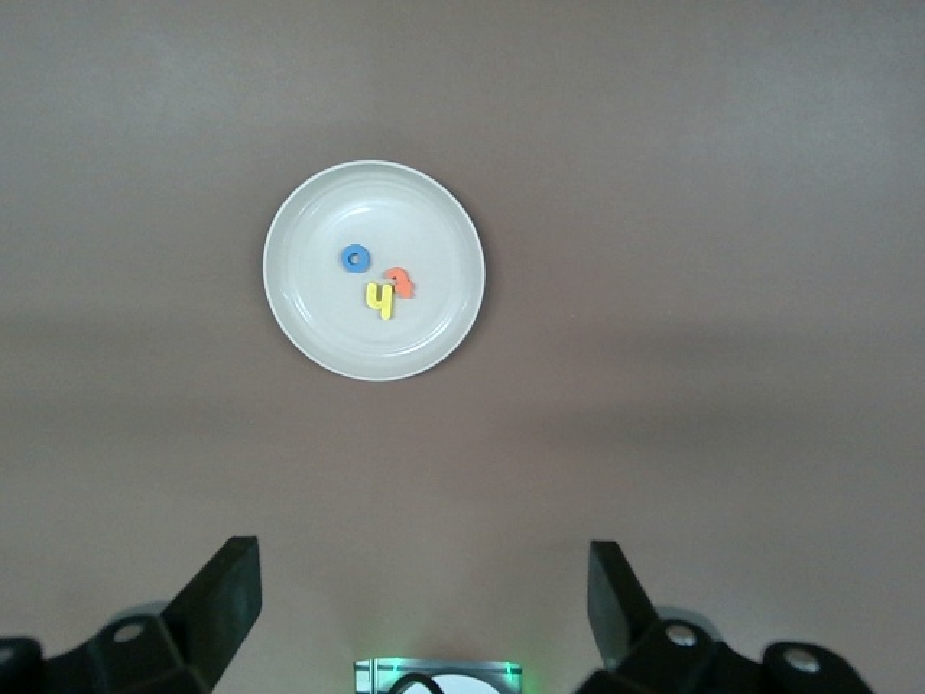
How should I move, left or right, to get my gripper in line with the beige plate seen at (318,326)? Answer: left
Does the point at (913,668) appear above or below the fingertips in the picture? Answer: below
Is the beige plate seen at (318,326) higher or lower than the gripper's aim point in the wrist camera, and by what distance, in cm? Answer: 3.9 cm up
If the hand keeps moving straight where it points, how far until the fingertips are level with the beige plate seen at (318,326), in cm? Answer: about 37.6 cm
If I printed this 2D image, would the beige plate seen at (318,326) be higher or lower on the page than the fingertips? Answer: higher
